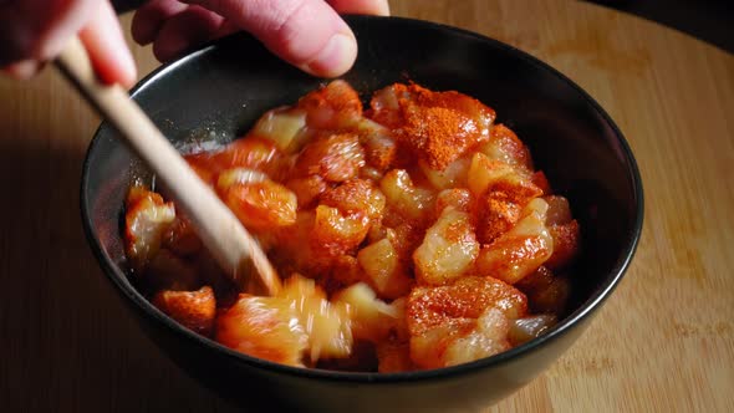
Q: What's the depth of the wooden spoon @ column 173, row 172 in this frame? Report lengths in centimeters. Tell me briefly.
A: Along the camera's viewing axis, the wooden spoon @ column 173, row 172 is 40.3 cm out.
Q: What's the depth to the ceramic bowl rim @ column 418, row 375? Report lengths in centimeters. Tell me briefly.
A: The range from the camera to the ceramic bowl rim @ column 418, row 375 is 36.7 cm.
Q: From the camera, how far is the point at column 317, row 111? Report lengths in centimeters. Tell me briefly.
A: The distance between the lens and the point at column 317, row 111 is 47.7 cm.
Q: 23 cm — is the point at column 321, row 258 closer than that to the camera? Answer yes or no.
A: no
